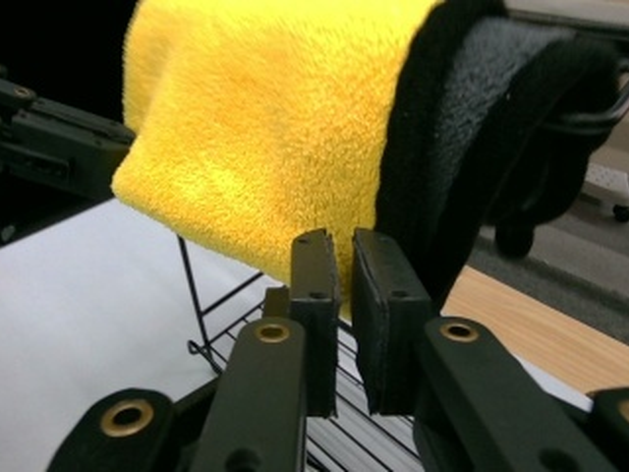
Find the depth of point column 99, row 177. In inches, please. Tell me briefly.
The camera depth at point column 99, row 177 is 6 inches.

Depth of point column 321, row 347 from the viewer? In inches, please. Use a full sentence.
Measured from the camera, point column 321, row 347 is 3 inches away.

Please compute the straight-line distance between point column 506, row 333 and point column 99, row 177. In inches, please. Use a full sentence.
Between point column 506, row 333 and point column 99, row 177, the distance is 15 inches.

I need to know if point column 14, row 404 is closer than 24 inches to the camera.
Yes.

